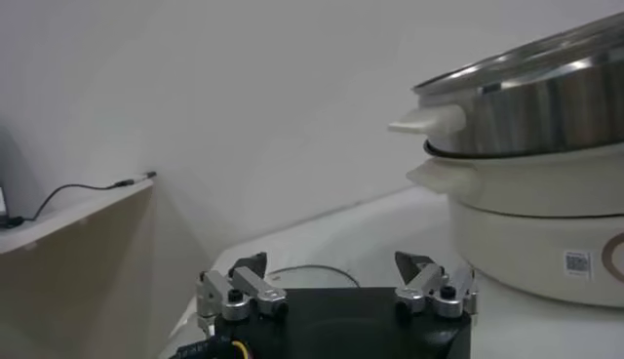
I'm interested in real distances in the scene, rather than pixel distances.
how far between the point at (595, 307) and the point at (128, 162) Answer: Somewhere around 0.795m.
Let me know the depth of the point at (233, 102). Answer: 0.666m from the camera.
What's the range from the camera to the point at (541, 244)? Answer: 0.266m.
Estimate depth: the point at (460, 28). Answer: Depth: 0.623m.
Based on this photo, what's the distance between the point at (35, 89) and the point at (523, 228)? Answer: That's roughly 0.890m.
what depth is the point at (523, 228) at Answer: The camera is 0.274m from the point at (523, 228).
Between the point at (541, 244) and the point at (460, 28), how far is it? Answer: Straight line: 0.511m.
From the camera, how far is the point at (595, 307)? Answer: Maybe 0.268m.
